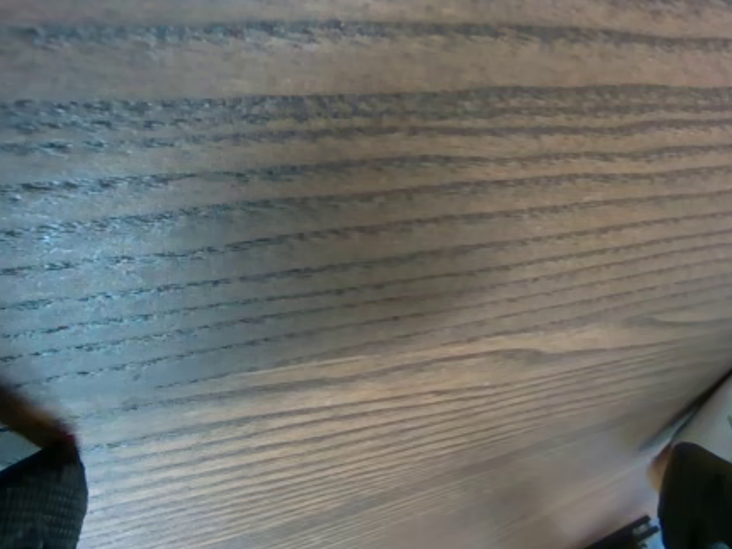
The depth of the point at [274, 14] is 0.064m.
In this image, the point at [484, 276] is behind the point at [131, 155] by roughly 0.055m.
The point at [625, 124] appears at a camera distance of 0.110m.
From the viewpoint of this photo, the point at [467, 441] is 0.186m away.
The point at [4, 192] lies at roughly 0.063m from the camera.
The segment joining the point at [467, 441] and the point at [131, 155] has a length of 0.152m.
